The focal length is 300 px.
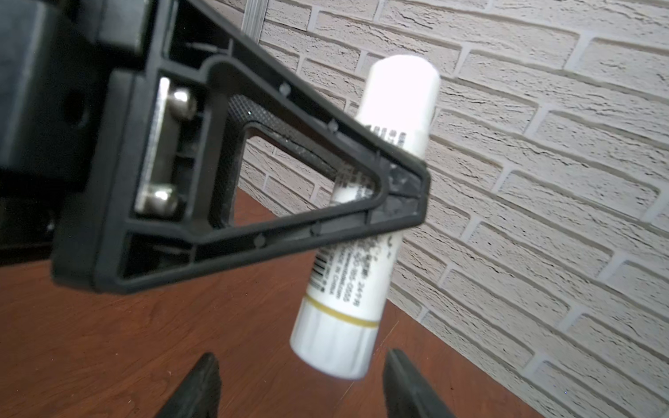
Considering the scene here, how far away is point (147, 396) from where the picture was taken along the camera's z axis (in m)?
0.294

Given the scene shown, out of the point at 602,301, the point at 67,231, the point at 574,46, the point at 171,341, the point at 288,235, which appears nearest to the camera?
the point at 67,231

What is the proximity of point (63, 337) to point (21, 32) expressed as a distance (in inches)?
15.59

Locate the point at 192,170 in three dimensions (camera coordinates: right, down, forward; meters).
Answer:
(-0.036, -0.009, 0.070)

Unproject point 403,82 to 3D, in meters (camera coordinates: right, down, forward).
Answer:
(0.020, -0.036, 0.091)

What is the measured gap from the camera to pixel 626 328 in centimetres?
47.9

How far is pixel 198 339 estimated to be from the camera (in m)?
0.371

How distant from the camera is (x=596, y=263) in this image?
48.2 centimetres

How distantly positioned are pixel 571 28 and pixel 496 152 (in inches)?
6.96

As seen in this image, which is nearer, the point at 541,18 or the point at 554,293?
the point at 541,18

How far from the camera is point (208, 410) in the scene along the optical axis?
80 mm

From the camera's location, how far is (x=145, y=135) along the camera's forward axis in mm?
58

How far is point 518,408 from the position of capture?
1.652 feet

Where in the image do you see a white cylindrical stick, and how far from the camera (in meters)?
(356, 304), 0.087 meters

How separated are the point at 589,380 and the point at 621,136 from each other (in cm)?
33.9

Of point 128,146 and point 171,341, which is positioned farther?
point 171,341

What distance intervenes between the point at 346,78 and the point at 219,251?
610 millimetres

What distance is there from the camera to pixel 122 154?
2.24 inches
